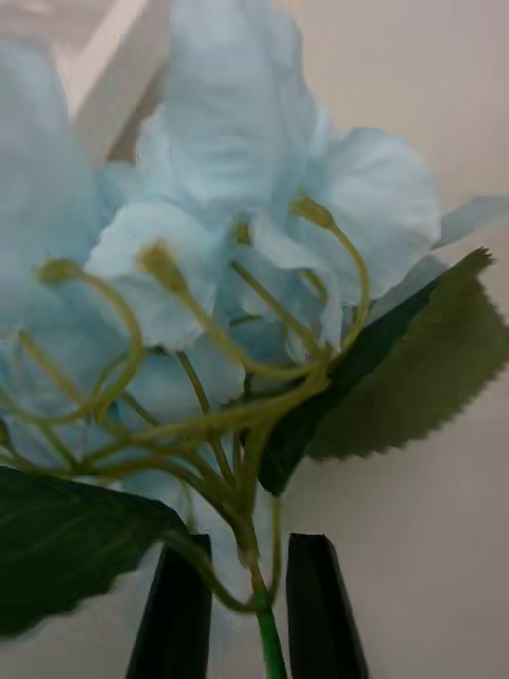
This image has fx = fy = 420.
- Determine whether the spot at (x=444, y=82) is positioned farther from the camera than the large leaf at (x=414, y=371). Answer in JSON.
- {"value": true}
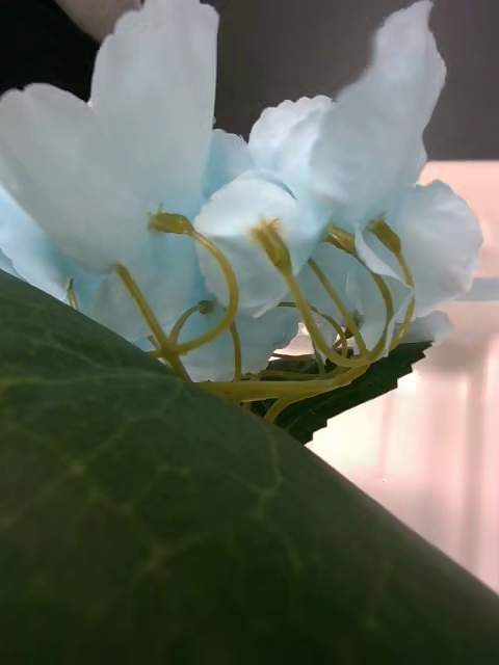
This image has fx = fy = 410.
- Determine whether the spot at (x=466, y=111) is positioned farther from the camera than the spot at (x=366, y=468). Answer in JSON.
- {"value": true}
